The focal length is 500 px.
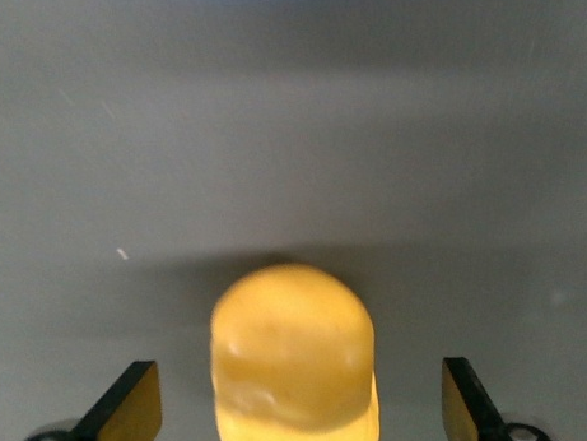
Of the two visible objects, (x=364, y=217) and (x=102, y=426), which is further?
(x=364, y=217)

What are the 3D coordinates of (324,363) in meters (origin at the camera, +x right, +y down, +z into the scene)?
(0.010, 0.044, 0.152)

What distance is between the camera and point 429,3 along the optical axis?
12.3 cm

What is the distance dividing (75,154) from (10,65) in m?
0.030

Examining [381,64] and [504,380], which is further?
[504,380]

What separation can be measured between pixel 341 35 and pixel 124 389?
111mm

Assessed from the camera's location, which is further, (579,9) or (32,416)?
(32,416)

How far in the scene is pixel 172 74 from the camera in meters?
0.140

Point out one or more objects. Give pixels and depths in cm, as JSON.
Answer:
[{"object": "potato", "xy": [293, 394], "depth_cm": 15.4}]

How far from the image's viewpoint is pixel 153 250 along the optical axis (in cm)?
17.9

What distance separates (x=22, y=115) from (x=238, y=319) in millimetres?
89

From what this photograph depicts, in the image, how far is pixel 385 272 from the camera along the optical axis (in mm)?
177

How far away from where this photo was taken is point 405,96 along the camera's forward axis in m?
0.138

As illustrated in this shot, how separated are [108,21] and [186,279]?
0.092 m

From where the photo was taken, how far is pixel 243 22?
130mm

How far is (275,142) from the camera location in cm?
15.0

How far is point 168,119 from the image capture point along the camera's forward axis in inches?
5.84

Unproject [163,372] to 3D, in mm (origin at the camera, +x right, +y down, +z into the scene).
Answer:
(-55, 65, 218)
